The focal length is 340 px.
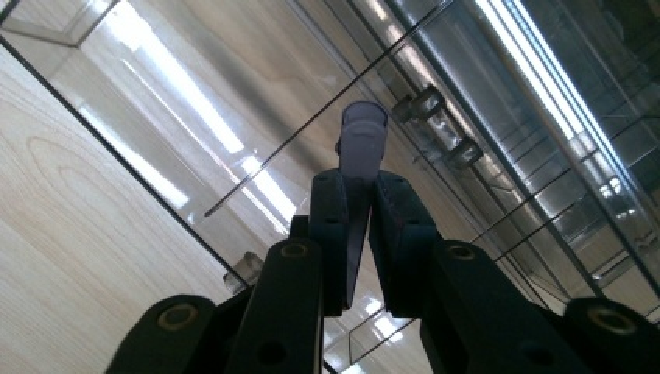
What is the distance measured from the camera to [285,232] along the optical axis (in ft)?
0.64

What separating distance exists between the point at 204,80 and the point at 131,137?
0.168 feet

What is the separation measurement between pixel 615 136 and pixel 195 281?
0.846ft

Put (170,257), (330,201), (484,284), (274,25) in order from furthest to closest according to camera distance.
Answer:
(170,257), (274,25), (330,201), (484,284)

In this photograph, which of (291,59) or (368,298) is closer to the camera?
(291,59)

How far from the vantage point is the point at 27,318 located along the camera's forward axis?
20.0cm

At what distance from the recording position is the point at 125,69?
0.580 ft

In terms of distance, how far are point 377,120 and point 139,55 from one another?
152 mm

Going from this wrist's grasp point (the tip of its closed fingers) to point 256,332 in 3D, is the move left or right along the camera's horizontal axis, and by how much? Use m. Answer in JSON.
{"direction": "left", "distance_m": 0.020}

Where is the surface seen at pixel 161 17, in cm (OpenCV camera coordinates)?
(-8.7, -8.7, 17.3)

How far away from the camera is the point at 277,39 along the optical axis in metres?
0.18

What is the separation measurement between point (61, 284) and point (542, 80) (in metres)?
0.30

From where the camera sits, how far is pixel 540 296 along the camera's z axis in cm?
20.7

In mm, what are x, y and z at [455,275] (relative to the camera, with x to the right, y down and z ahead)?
(24, 17, 64)

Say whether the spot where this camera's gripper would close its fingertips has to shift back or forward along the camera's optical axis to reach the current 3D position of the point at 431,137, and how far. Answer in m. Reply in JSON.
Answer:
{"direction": "forward", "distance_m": 0.076}

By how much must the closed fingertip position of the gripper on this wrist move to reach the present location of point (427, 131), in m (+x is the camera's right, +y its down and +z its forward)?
(0.045, -0.037, 0.075)

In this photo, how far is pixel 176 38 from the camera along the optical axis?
175 mm

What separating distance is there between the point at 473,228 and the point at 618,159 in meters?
0.09

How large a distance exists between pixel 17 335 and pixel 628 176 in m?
0.37

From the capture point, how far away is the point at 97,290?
0.648 ft

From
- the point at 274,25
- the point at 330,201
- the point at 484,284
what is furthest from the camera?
the point at 274,25

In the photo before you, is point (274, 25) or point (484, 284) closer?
point (484, 284)

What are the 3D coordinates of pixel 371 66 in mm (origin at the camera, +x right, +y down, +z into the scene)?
(22, -64, 180)

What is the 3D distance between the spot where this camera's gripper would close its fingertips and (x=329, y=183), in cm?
2.4

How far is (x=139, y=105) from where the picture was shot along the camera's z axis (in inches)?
7.09

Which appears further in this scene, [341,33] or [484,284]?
[341,33]

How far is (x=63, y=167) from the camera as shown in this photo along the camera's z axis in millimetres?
185
